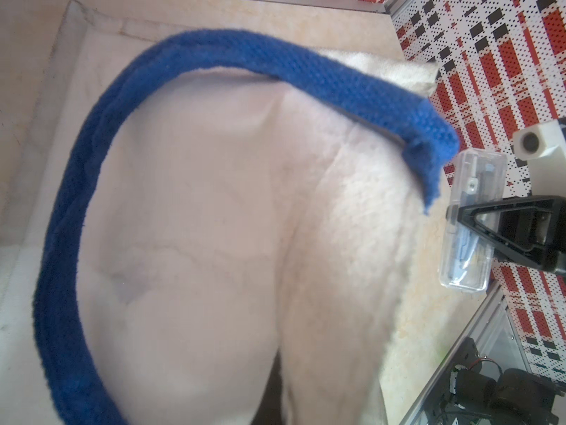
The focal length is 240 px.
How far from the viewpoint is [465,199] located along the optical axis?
0.787 feet

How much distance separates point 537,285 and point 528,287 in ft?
0.062

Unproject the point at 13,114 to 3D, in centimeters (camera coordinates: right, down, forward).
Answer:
(-26.5, -9.1, 24.5)

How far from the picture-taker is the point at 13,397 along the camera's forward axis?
0.218 meters

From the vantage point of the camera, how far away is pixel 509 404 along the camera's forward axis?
1.170 ft

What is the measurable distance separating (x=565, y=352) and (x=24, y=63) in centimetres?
110.9

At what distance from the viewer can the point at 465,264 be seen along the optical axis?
0.246 metres

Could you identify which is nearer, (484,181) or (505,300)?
(484,181)

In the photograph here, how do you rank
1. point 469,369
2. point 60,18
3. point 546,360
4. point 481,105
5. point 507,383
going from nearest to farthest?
point 60,18, point 507,383, point 469,369, point 481,105, point 546,360

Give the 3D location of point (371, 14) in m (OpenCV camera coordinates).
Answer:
(0.213, -0.443, 0.552)

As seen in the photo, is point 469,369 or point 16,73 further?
point 469,369

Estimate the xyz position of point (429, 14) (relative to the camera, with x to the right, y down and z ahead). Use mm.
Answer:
(356, -450, 554)

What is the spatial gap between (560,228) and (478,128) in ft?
1.477

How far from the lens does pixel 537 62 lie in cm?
43.7

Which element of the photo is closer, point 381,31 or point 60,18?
point 60,18

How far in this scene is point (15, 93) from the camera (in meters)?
0.248

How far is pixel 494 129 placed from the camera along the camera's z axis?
1.716 ft

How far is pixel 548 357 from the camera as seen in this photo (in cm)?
58.6

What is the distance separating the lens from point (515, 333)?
2.067 feet

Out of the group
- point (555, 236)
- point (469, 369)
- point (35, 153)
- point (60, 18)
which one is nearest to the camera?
point (555, 236)

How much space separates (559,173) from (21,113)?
537 mm

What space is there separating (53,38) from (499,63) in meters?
0.754

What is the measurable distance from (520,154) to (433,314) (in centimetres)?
35.5
